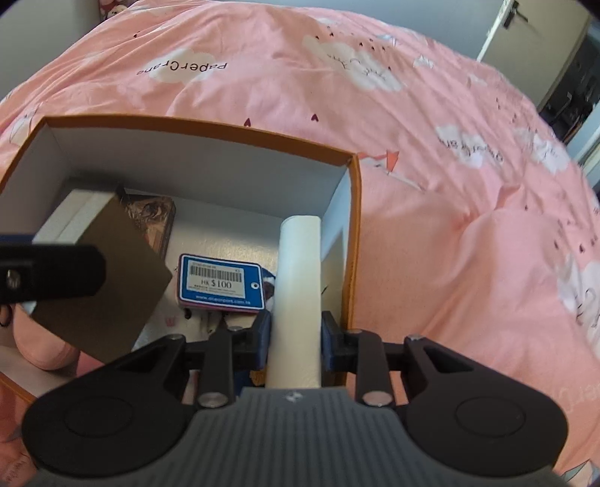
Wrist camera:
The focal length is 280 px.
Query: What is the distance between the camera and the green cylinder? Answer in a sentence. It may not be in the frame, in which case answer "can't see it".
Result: can't see it
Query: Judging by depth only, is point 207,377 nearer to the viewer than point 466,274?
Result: yes
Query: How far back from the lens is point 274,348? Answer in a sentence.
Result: The scene depth at point 274,348 is 0.117 m.
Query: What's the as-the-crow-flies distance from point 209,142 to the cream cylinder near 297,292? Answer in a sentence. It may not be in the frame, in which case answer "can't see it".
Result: In the real scene, point 209,142 and the cream cylinder near 297,292 are separated by 0.141 m, point to point.
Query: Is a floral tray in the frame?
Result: no
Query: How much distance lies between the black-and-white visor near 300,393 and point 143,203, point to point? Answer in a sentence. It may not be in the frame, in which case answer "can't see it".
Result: can't see it
